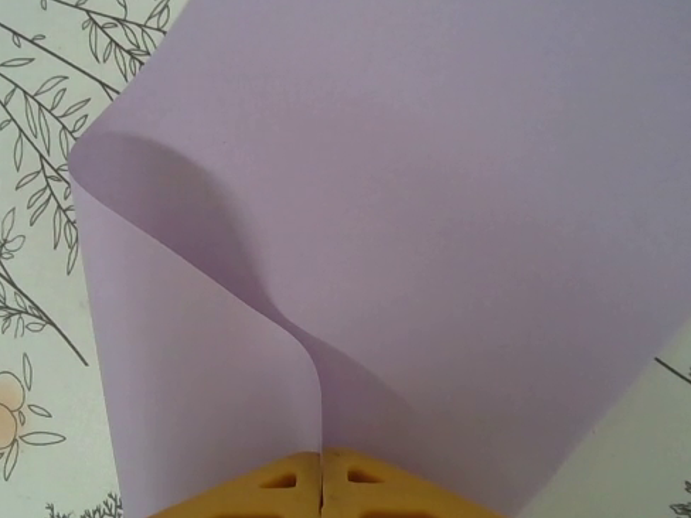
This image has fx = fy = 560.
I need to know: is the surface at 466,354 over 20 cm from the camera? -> no
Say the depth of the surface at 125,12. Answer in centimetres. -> 10.6 cm
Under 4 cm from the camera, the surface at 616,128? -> no
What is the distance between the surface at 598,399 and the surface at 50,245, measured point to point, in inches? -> 4.0 in
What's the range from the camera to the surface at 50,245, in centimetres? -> 10.8 cm
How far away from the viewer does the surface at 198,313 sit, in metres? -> 0.100 m
